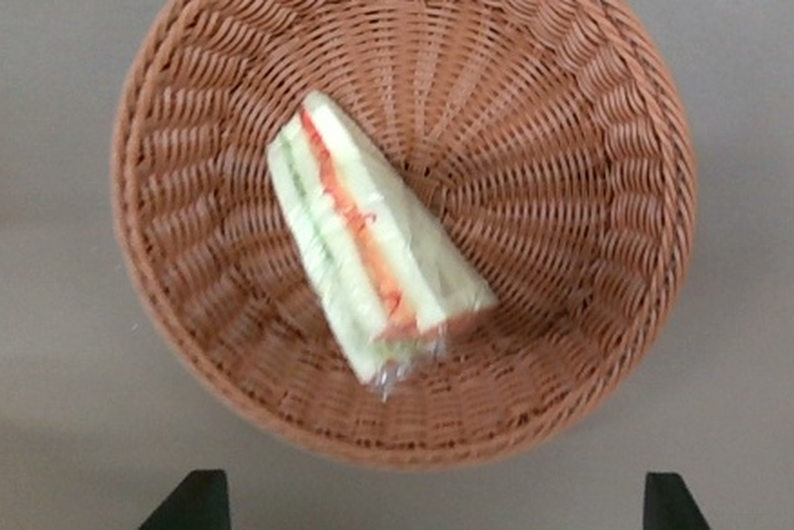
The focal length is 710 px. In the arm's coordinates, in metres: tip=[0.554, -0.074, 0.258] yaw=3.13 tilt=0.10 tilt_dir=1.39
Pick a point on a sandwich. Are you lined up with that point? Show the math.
Sandwich: at (374, 242)
Where the gripper would land: (476, 236)
Gap right in the picture ≈ -0.042 m
Gap up in the picture ≈ 0.020 m
Picture right, in the arm's axes = (cos(yaw), sin(yaw)) = (cos(3.13), sin(3.13)) = (-1.000, 0.012)
Picture up, in the arm's axes = (-sin(yaw), cos(yaw)) = (-0.012, -1.000)
Move = gap right × picture right + gap up × picture up = -0.042 × (-1.000, 0.012) + 0.020 × (-0.012, -1.000) = (0.042, -0.021) m
New position = tip + move = (0.554, -0.074) + (0.042, -0.021) = (0.596, -0.095) m
Length of the move = √(0.042² + (-0.021)²) = 0.047 m
Lined up (within 0.02 m)? 0.047 ≥ 0.02, so no
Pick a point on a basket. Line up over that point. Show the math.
Basket: at (202, 84)
Where the gripper would land: (476, 236)
Gap right in the picture ≈ -0.138 m
Gap up in the picture ≈ 0.086 m
Picture right, in the arm's axes = (cos(yaw), sin(yaw)) = (cos(3.13), sin(3.13)) = (-1.000, 0.012)
Picture up, in the arm's axes = (-sin(yaw), cos(yaw)) = (-0.012, -1.000)
Move = gap right × picture right + gap up × picture up = -0.138 × (-1.000, 0.012) + 0.086 × (-0.012, -1.000) = (0.137, -0.088) m
New position = tip + move = (0.554, -0.074) + (0.137, -0.088) = (0.691, -0.162) m
Length of the move = √(0.137² + (-0.088)²) = 0.163 m
Lined up before the move (within 0.02 m)? 0.163 ≥ 0.02, so no
